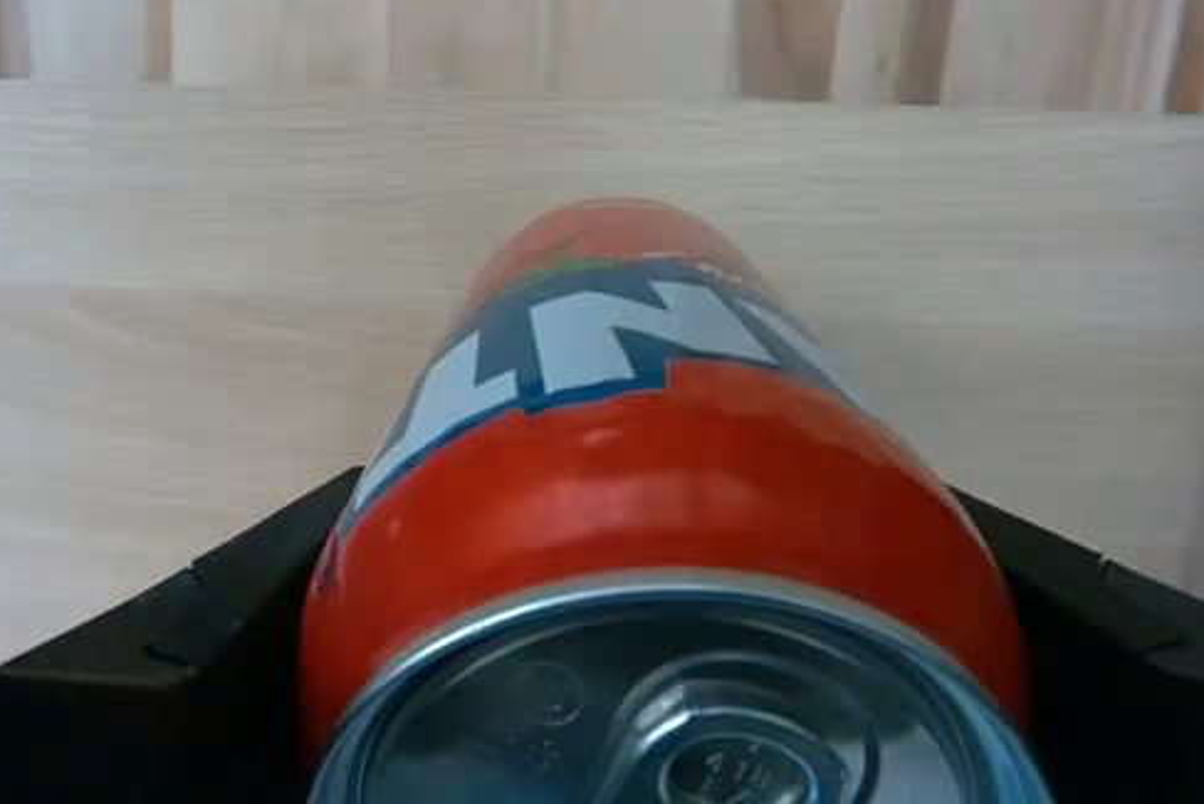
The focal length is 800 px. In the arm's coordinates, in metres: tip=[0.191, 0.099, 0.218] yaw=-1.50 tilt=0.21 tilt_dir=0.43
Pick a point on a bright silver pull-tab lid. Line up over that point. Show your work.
Bright silver pull-tab lid: at (646, 688)
Going straight down, the gripper lands at: (622, 505)
Error right in the picture ~ 0.001 m
Error up in the picture ~ 0.003 m
Picture right, in the arm's axes = (cos(yaw), sin(yaw)) = (cos(-1.50), sin(-1.50)) = (0.071, -0.997)
Picture up, in the arm's axes = (-sin(yaw), cos(yaw)) = (0.997, 0.071)
Move = error right * picture right + error up * picture up = 0.001 * (0.071, -0.997) + 0.003 * (0.997, 0.071) = (0.003, -0.001) m
Target = tip + move = (0.191, 0.099) + (0.003, -0.001) = (0.194, 0.098) m
Length of the move = sqrt(0.003**2 + (-0.001)**2) = 0.003 m
Lined up to begin with (within 0.02 m)? 0.003 < 0.02, so yes
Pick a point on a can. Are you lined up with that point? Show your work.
Can: at (661, 602)
Going straight down, the gripper lands at: (622, 505)
Error right in the picture ~ 0.002 m
Error up in the picture ~ 0.011 m (measured in the arm's xy plane; from this camera angle, the point appears below the landing spot)
Picture right, in the arm's axes = (cos(yaw), sin(yaw)) = (cos(-1.50), sin(-1.50)) = (0.071, -0.997)
Picture up, in the arm's axes = (-sin(yaw), cos(yaw)) = (0.997, 0.071)
Move = error right * picture right + error up * picture up = 0.002 * (0.071, -0.997) + 0.011 * (0.997, 0.071) = (0.011, -0.001) m
Target = tip + move = (0.191, 0.099) + (0.011, -0.001) = (0.202, 0.098) m
Length of the move = sqrt(0.011**2 + (-0.001)**2) = 0.011 m
Lined up (within 0.02 m)? 0.011 < 0.02, so yes
